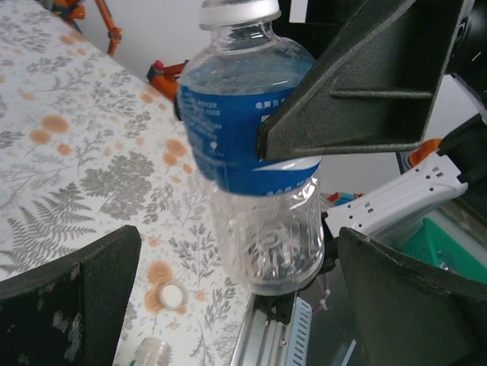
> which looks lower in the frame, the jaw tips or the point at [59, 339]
the point at [59, 339]
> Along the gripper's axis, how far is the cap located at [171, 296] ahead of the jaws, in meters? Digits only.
0.098
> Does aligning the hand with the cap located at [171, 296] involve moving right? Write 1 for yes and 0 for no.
0
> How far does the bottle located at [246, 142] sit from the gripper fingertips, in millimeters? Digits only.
46
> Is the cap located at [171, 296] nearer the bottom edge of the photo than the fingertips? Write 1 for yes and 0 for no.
1
